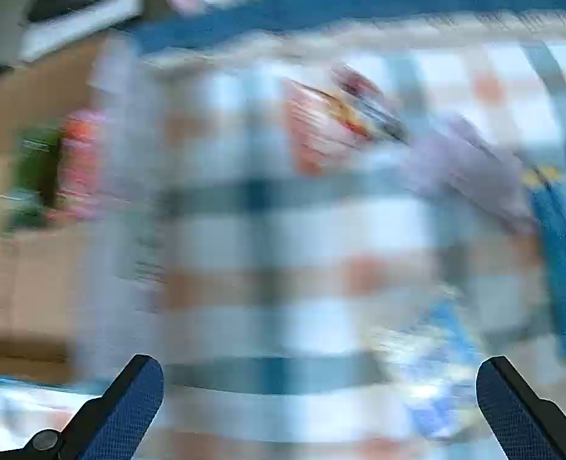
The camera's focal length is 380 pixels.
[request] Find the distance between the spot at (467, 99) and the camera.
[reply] Its depth is about 28.5 centimeters.
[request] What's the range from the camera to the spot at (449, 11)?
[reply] The camera is 30.9 centimeters from the spot at (449, 11).
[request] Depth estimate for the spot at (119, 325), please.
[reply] Estimated at 21.7 centimeters.
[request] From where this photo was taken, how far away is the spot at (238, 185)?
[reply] 30.4 centimeters from the camera.
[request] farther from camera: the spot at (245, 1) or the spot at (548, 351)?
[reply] Probably the spot at (245, 1).
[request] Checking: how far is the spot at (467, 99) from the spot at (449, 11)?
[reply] roughly 11.1 centimeters
